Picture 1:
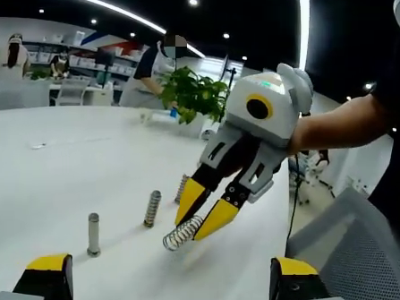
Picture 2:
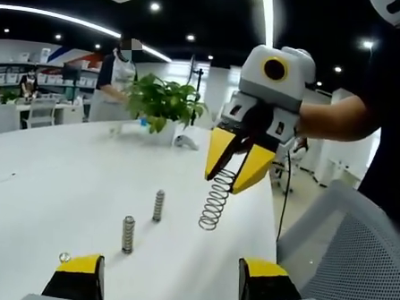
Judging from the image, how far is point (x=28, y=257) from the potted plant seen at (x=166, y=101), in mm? roughly 775 millimetres
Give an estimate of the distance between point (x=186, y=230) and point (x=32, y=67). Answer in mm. roughly 5373 millimetres
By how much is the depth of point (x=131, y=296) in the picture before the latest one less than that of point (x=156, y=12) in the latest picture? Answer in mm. 3066 millimetres
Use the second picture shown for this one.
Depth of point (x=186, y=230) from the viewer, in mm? roughly 299 millimetres
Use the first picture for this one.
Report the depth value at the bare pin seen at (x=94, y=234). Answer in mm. roughly 158 millimetres
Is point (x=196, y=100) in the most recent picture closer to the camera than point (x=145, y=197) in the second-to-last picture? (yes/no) no
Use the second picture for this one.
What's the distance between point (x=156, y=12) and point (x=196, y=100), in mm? roughly 3623 millimetres
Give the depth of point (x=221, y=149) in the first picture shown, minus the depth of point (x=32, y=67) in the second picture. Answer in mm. -2791 millimetres
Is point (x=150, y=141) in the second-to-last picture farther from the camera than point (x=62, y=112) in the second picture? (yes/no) no
